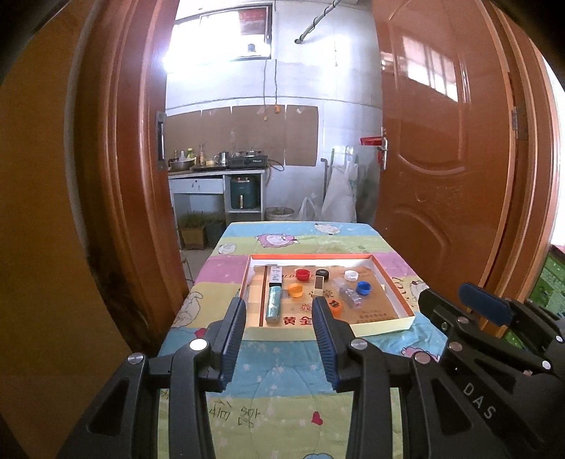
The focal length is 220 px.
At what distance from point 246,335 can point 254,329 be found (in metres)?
0.018

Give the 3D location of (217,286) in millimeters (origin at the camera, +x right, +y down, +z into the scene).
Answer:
(-131, 82, 434)

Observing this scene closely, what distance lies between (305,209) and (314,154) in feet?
3.069

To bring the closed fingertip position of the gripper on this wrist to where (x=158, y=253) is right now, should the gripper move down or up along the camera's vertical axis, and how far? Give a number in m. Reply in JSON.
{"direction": "up", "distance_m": 0.024}

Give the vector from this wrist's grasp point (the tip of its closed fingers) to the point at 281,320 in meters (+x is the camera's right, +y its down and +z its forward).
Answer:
(0.003, 0.089, 0.224)

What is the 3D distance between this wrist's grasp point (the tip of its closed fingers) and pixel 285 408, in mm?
181

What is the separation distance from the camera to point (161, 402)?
193mm

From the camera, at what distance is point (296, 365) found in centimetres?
27.2

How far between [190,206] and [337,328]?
2.266 metres

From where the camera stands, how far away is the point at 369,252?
1.932ft

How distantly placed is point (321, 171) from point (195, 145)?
1.404m

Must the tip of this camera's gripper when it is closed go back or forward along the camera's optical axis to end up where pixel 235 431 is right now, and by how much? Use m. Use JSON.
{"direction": "forward", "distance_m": 0.047}

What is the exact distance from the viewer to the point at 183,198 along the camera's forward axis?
1937 millimetres

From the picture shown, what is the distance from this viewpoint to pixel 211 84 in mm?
1766

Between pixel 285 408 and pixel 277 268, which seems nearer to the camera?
pixel 285 408

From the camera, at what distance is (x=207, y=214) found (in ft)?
6.888

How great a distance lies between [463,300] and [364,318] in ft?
0.781

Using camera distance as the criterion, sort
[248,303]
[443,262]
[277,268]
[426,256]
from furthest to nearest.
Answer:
[426,256] > [443,262] > [277,268] > [248,303]

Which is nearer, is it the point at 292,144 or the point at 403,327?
the point at 403,327

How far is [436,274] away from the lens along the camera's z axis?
0.676 metres

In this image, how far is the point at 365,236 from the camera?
27.69 inches

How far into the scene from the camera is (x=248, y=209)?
6.245 feet

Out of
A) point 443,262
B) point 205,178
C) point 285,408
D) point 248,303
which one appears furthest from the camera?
point 205,178

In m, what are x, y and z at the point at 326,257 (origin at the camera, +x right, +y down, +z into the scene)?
(0.110, 0.026, 0.506)

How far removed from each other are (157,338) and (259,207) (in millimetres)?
1721

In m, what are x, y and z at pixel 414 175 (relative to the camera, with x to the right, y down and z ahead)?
(0.598, -0.318, 0.795)

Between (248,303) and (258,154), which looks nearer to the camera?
(248,303)
